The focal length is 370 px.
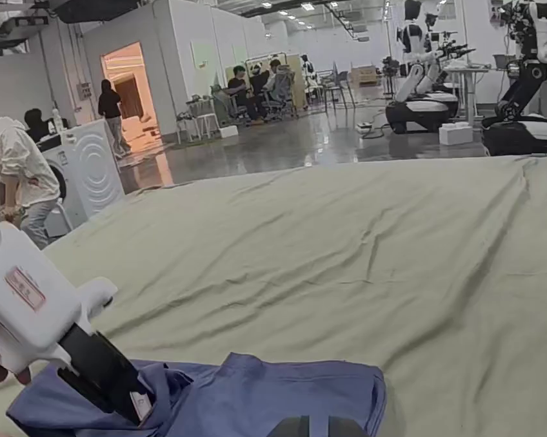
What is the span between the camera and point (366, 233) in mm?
680

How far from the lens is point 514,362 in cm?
31.2

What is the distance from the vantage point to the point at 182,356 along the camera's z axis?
0.446m

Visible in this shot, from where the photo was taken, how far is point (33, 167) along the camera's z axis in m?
1.830

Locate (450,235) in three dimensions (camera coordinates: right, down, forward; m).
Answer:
(0.316, 0.025, 0.607)

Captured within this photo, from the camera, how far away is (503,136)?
7.330 feet

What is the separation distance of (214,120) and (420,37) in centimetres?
424.5

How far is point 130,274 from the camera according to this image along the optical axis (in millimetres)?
726

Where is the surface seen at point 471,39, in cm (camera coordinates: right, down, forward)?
(309.7, -306.4, 503.3)

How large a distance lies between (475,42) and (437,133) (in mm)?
2675

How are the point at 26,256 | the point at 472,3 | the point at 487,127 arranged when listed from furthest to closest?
the point at 472,3 > the point at 487,127 > the point at 26,256

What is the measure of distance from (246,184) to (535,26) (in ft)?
7.470

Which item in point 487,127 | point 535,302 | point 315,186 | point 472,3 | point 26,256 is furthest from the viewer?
point 472,3

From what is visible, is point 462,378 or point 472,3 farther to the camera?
point 472,3

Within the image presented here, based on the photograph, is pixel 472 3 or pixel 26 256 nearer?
pixel 26 256

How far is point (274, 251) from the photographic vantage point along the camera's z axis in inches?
26.99

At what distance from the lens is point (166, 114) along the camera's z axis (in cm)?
756.4

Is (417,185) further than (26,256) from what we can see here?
Yes

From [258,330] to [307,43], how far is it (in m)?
8.145

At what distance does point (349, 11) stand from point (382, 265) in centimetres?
817.6

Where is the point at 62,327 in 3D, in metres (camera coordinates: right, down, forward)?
(-0.177, 0.083, 0.265)

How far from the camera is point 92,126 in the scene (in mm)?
2920

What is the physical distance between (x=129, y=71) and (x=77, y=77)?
1.195m
